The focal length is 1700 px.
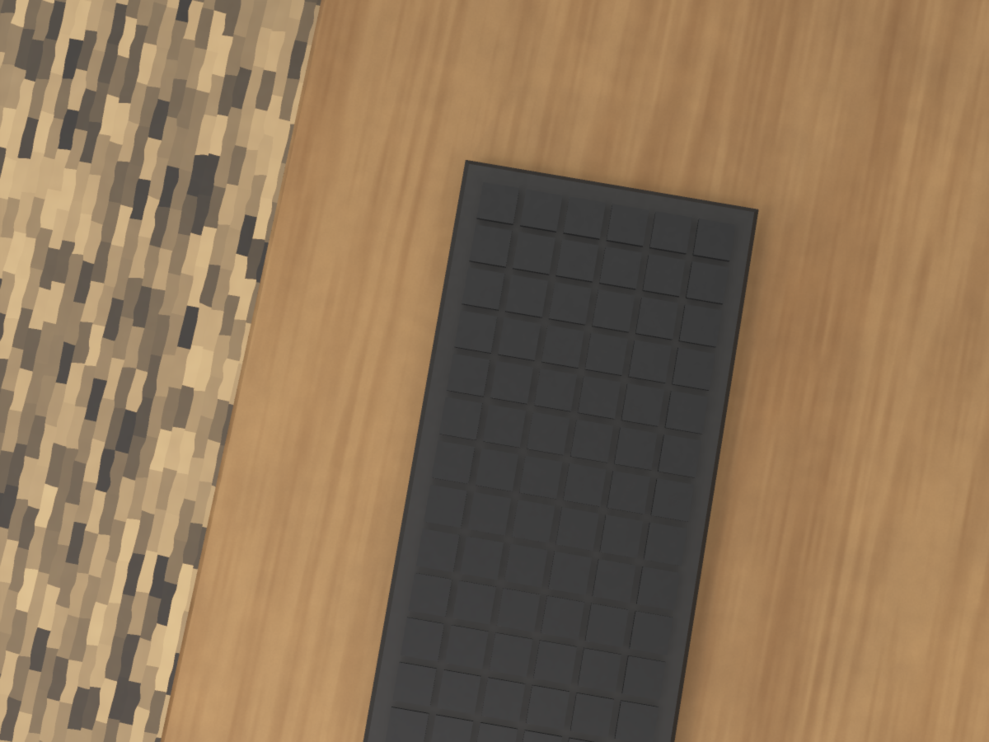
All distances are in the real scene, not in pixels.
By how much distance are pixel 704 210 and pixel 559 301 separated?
0.07 meters

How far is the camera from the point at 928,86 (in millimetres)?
759

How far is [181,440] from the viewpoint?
5.434 ft

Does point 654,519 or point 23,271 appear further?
point 23,271

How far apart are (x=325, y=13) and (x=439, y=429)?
0.20 m

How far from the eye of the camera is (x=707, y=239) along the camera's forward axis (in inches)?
28.92

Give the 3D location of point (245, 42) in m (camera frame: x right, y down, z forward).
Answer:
(-0.249, -0.328, 1.696)

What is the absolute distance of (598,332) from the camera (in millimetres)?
734

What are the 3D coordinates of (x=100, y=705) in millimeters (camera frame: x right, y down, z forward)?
(-379, 321, 1631)

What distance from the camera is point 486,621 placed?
0.72 meters

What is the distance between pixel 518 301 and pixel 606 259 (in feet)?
0.14

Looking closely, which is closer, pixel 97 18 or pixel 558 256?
pixel 558 256

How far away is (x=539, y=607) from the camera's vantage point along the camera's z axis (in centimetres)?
72.2

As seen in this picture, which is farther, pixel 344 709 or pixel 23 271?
pixel 23 271

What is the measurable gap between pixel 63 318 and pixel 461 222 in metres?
1.02

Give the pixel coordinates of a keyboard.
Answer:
(563, 464)

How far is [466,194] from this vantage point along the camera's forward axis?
739 millimetres

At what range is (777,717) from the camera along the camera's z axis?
73.1 centimetres
